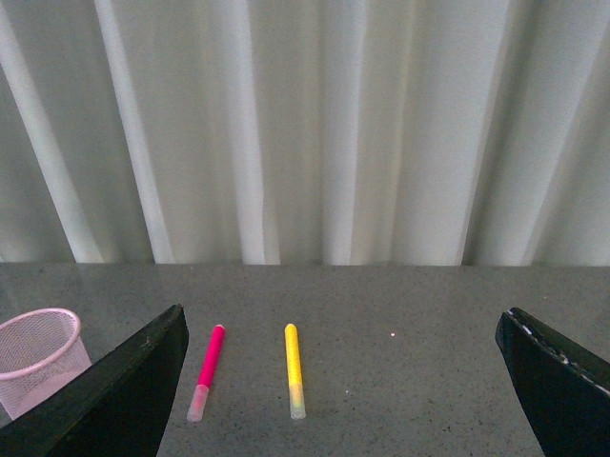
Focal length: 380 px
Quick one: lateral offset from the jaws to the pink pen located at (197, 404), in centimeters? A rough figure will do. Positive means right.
-12
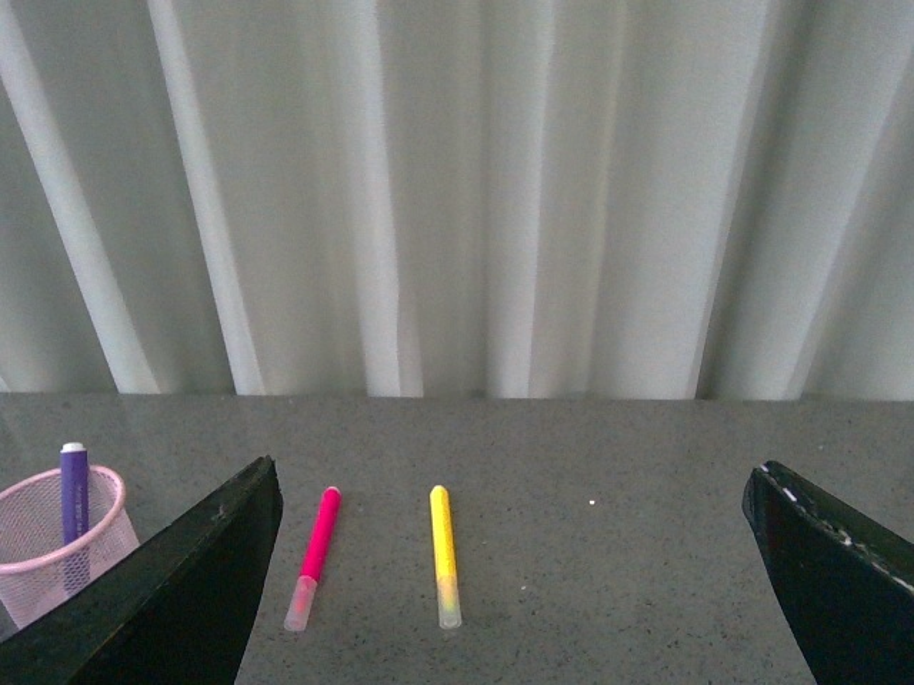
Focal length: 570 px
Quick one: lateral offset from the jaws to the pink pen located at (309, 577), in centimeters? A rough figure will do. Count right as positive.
-12
